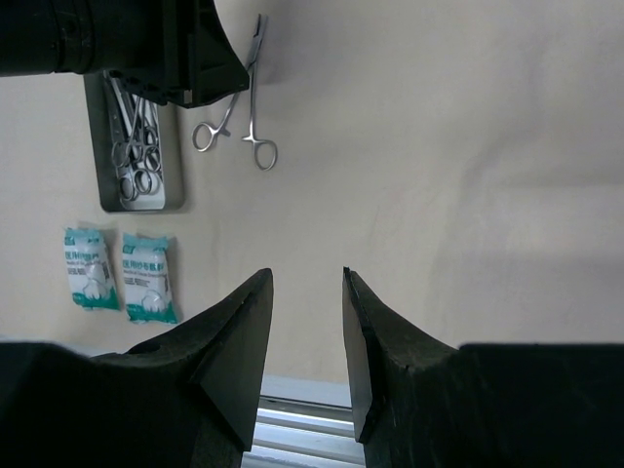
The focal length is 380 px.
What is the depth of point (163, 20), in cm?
23.1
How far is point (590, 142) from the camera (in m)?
0.285
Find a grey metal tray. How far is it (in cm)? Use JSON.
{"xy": [168, 199], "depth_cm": 38.2}
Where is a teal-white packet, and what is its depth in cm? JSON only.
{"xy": [146, 270], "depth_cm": 40.4}
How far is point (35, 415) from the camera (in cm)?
3.4
